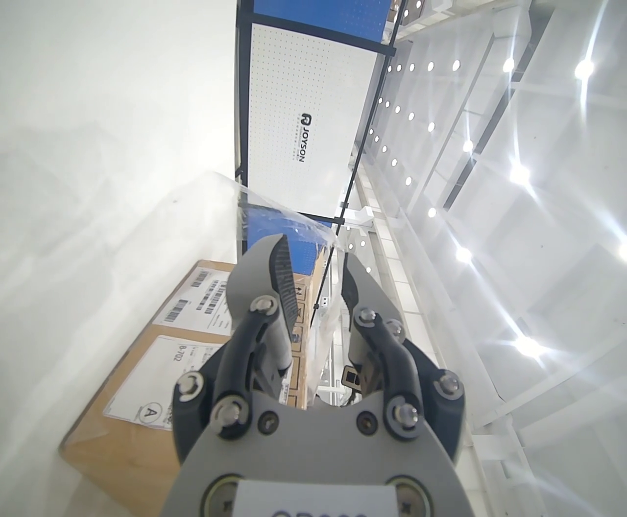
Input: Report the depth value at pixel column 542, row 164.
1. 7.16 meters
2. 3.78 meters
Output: 2. 3.78 meters
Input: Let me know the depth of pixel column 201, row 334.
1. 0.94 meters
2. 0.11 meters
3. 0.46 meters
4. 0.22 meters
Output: 4. 0.22 meters
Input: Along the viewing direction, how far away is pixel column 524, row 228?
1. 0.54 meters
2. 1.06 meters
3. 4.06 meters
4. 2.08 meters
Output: 3. 4.06 meters
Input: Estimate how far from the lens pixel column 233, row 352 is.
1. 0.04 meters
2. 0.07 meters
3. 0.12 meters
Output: 2. 0.07 meters
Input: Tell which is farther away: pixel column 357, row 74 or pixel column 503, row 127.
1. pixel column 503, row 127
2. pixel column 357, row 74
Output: 1. pixel column 503, row 127
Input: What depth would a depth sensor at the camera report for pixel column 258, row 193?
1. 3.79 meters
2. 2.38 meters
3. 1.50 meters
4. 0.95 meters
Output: 2. 2.38 meters
